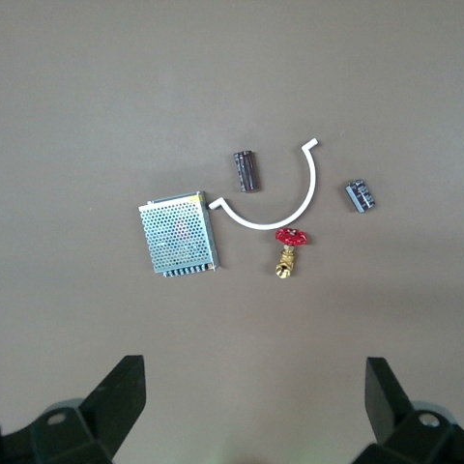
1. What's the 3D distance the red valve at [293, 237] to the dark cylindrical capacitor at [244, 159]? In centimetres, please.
Roughly 14.3 centimetres in a straight line.
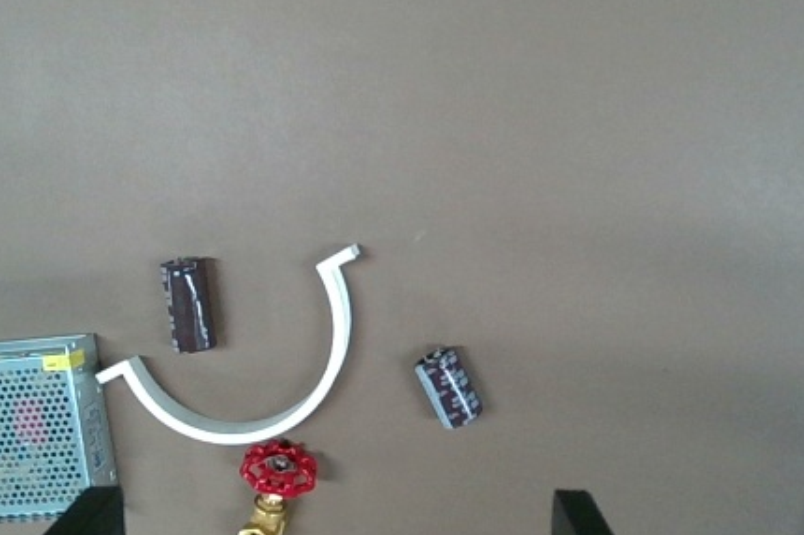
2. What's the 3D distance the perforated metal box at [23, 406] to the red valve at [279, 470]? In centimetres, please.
Roughly 17.8 centimetres in a straight line.
